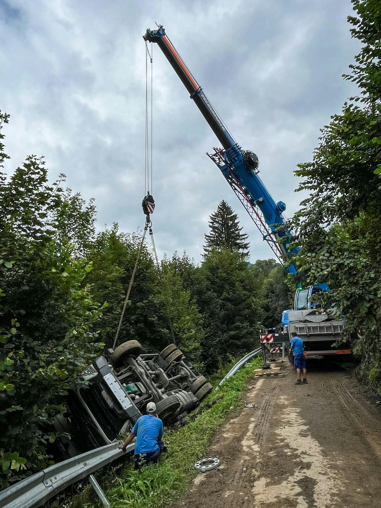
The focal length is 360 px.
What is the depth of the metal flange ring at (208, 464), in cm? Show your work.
Edge pixels: (194, 468), (220, 461)
Real size ≈ 37.3 cm
Size in the image = √((220 − 194)² + (468 − 461)²) = 27 px
Distance = focal length × real size ÷ size in the image = 360 × 37.3 ÷ 27 = 497.3 cm
